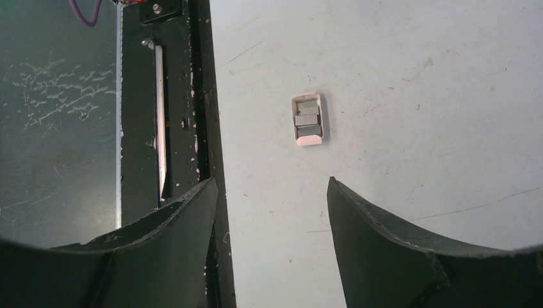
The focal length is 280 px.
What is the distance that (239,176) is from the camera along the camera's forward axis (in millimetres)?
348

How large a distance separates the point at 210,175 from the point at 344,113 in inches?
7.36

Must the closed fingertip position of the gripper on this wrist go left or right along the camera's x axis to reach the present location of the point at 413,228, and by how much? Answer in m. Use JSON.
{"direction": "right", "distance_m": 0.044}

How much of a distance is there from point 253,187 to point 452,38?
29.3cm

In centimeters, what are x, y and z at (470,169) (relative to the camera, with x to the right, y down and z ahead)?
(20.7, 1.6, 28.8)

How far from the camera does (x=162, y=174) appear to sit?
0.370 m

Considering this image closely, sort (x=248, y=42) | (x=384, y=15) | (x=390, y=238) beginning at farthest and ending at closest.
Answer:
(x=248, y=42) → (x=384, y=15) → (x=390, y=238)

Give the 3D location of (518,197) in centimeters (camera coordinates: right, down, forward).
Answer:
(24.5, 4.4, 27.3)

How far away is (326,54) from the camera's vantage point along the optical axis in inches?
13.89

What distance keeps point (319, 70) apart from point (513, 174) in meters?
0.237

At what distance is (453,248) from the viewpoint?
0.064 metres

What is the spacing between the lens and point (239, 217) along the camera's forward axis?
1.107 ft

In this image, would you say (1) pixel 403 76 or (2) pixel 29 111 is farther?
(2) pixel 29 111

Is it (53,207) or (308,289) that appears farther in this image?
(53,207)

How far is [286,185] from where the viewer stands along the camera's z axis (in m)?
0.331

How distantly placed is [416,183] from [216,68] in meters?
0.294

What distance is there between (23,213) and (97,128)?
0.567 ft

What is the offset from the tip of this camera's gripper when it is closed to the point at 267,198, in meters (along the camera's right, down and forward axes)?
(-0.006, 0.037, 0.184)

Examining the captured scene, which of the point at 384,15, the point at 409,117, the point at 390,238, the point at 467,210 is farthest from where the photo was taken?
the point at 384,15

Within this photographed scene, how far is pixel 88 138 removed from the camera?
16.27 inches

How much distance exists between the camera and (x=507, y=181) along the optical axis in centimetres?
27.8

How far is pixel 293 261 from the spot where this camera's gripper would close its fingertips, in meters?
0.194

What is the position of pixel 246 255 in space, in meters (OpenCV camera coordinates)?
(-0.032, 0.119, 0.326)

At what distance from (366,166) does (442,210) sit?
89 mm

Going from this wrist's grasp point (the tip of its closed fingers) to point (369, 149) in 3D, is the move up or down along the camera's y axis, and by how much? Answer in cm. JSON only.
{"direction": "up", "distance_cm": 2.2}

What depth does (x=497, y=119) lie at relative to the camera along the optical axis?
291 millimetres
